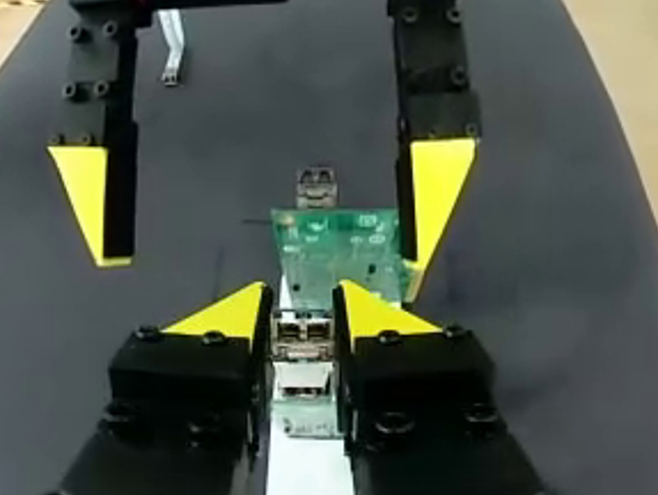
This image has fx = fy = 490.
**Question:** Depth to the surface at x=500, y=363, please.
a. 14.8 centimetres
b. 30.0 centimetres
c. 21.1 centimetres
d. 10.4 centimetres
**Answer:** b.

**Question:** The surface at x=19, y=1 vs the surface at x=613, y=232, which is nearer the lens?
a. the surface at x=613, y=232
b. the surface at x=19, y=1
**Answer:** a.

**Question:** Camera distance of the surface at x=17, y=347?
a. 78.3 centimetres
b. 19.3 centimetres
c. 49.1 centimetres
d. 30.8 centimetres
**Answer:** d.

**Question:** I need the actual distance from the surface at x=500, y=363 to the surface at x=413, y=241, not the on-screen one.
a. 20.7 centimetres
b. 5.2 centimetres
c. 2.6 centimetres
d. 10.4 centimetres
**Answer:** a.

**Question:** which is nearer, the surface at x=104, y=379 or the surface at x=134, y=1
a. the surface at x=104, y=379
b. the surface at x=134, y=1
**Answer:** b.

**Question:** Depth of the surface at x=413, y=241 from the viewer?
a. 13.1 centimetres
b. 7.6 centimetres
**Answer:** a.

